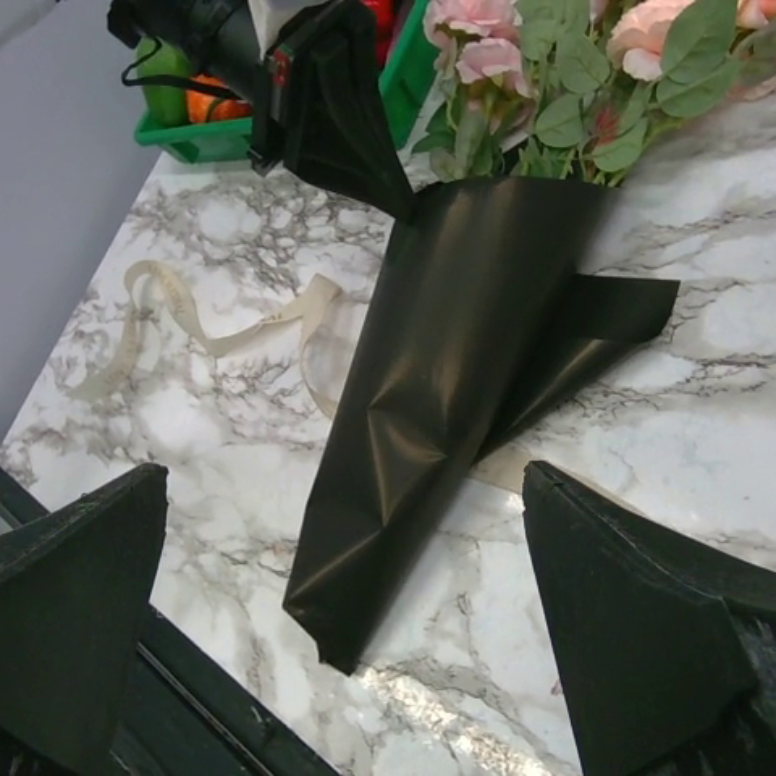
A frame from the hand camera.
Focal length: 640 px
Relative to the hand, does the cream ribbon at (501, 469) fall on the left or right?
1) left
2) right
2) right
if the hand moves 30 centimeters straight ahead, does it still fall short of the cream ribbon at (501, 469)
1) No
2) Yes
1) No
